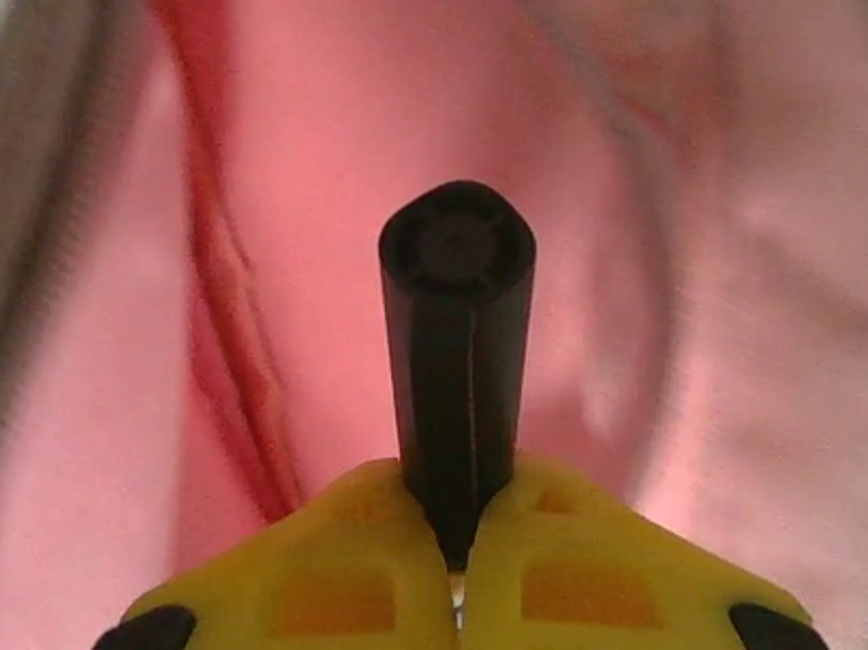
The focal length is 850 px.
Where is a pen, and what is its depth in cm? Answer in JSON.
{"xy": [458, 304], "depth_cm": 6.7}
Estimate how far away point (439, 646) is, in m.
0.06
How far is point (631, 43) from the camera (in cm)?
11.5
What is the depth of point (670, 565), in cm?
6.8
